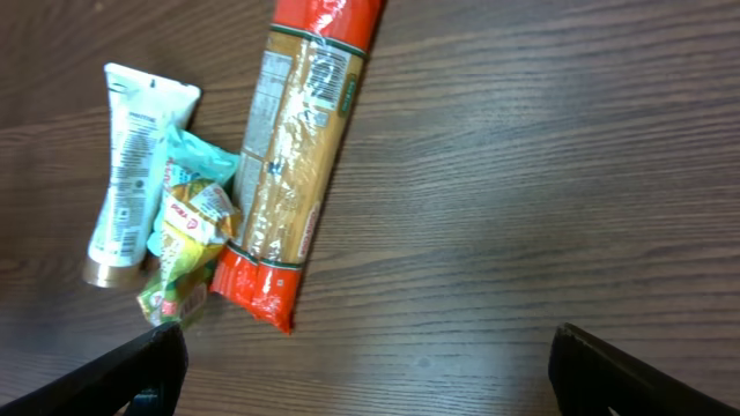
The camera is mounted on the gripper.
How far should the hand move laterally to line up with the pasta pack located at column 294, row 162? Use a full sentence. To line the gripper up with the pasta pack located at column 294, row 162, it needs to move 58 mm left.
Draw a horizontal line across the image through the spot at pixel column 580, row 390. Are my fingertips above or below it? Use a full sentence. The fingertips appear above the spot at pixel column 580, row 390 in the image.
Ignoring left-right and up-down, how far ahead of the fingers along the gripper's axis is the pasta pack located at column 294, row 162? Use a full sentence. Ignoring sideways offset, the pasta pack located at column 294, row 162 is ahead of the fingertips along the gripper's axis by 210 mm.
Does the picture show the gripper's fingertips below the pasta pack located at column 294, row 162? Yes.
